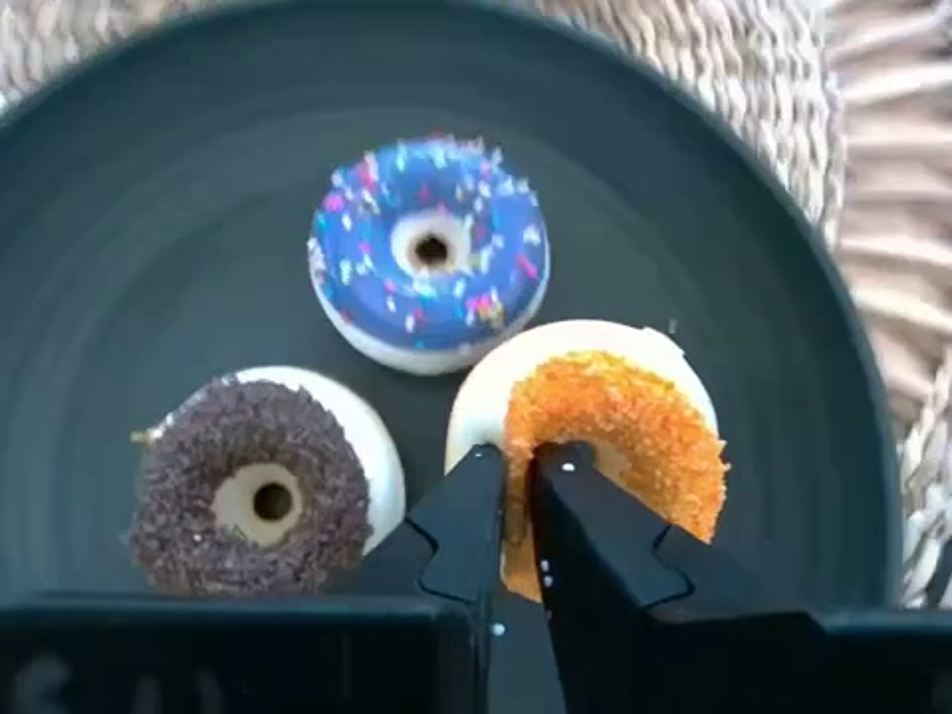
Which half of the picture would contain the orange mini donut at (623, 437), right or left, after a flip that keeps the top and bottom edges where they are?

left

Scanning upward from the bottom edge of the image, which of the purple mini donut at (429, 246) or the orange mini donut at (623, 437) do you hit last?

the purple mini donut

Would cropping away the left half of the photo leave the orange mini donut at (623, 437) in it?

yes

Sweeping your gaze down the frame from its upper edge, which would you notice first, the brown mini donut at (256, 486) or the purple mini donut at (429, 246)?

the purple mini donut

